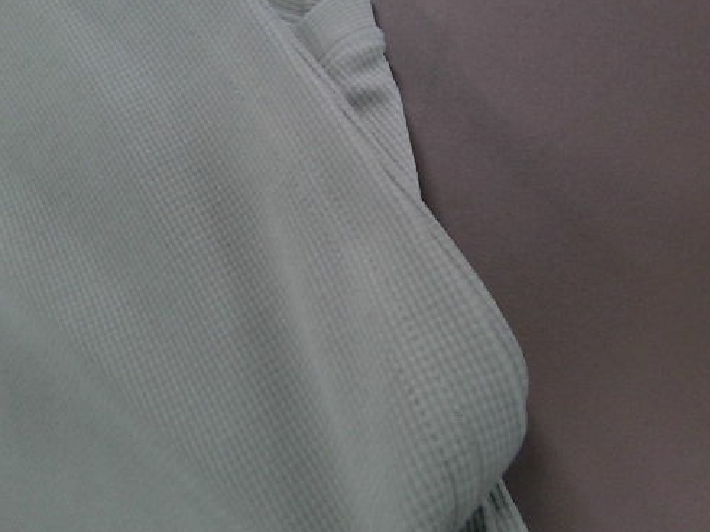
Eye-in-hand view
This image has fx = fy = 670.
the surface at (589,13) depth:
0.20 metres
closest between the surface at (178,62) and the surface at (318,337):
the surface at (318,337)
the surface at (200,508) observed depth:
0.20 metres
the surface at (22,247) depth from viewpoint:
0.22 metres
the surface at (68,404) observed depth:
0.22 metres
